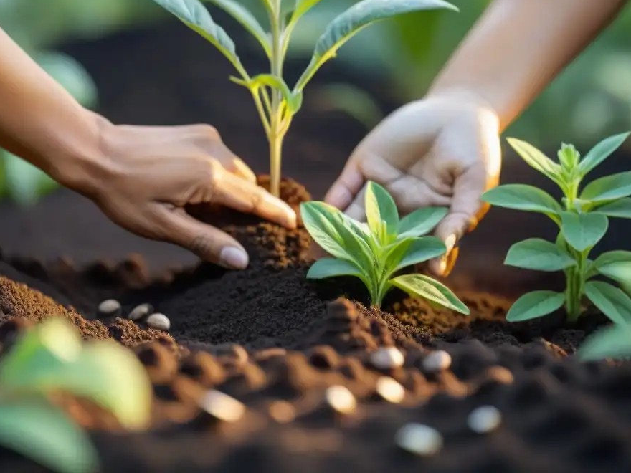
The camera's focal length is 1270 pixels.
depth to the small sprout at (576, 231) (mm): 882
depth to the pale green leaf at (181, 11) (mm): 928
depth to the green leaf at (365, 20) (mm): 924
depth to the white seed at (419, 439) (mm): 662
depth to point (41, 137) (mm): 949
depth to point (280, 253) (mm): 985
